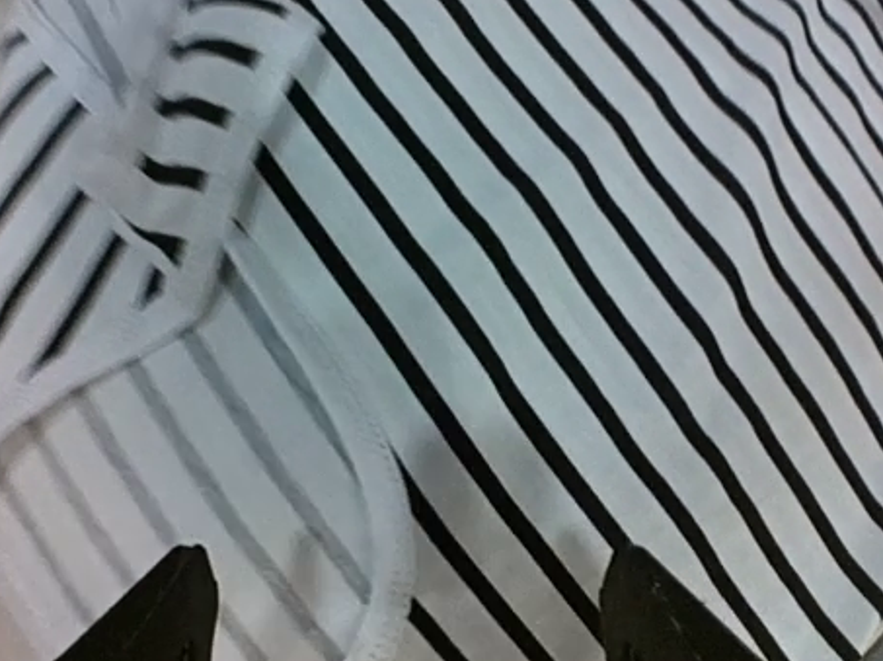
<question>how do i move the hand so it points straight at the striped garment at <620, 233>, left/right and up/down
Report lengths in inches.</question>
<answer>2.4 right and 0.5 up</answer>
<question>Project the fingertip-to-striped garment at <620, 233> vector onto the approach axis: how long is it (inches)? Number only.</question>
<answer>4.3</answer>
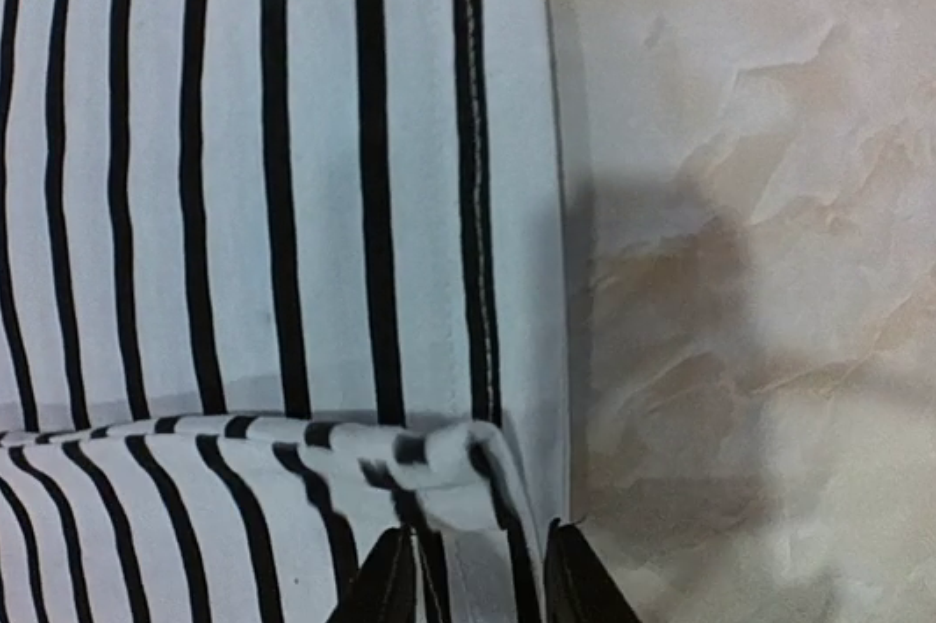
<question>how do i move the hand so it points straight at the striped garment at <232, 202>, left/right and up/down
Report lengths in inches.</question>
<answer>1.8 left and 2.0 up</answer>
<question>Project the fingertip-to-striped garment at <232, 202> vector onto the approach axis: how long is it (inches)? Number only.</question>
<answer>1.5</answer>
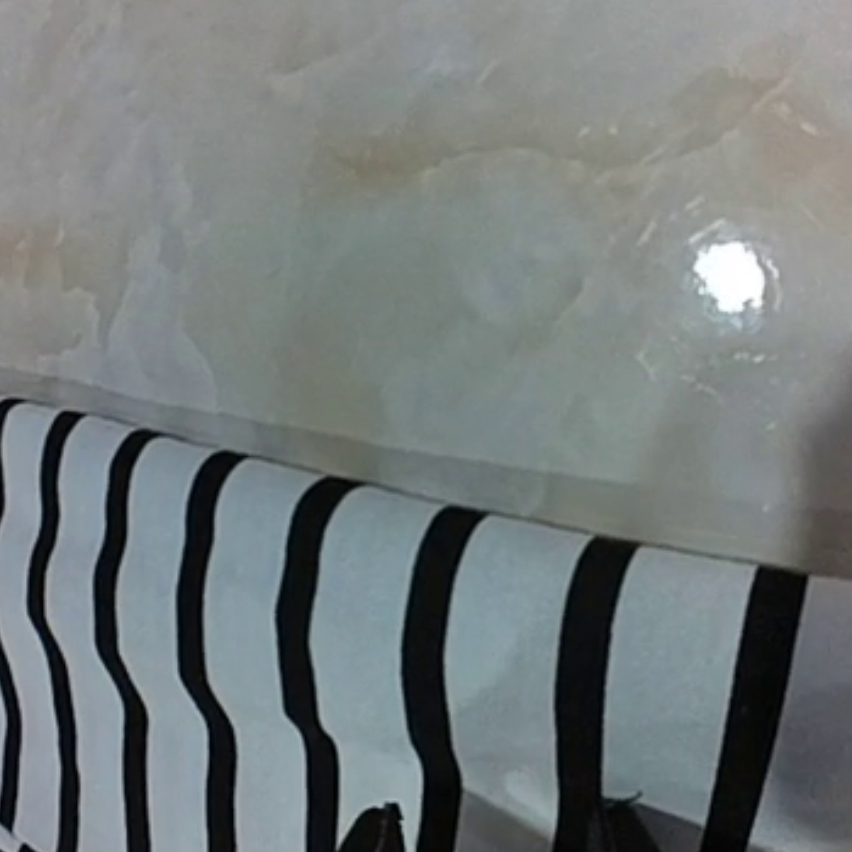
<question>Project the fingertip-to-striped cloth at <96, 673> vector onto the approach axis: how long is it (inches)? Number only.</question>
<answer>1.4</answer>
